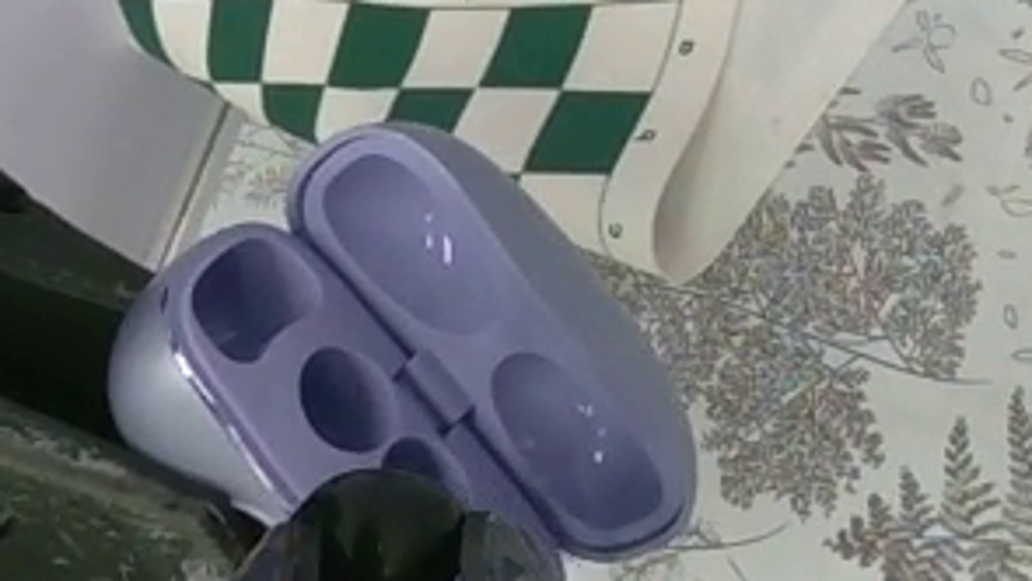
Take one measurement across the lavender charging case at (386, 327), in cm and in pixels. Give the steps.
True size ≈ 6.2 cm
Endpoints: (140, 299), (658, 360)
Apparent size = √((658 - 140)² + (360 - 299)²) = 522 px
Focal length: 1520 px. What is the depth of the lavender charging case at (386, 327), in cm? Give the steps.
Distance = focal length × true size / apparent size = 1520 × 6.2 / 522 = 18.1 cm
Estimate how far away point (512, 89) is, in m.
0.549
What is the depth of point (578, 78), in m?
0.533
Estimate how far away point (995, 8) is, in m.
0.448
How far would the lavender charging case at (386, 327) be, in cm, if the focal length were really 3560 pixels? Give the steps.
Distance = focal length × true size / apparent size = 3560 × 6.2 / 522 = 42.3 cm
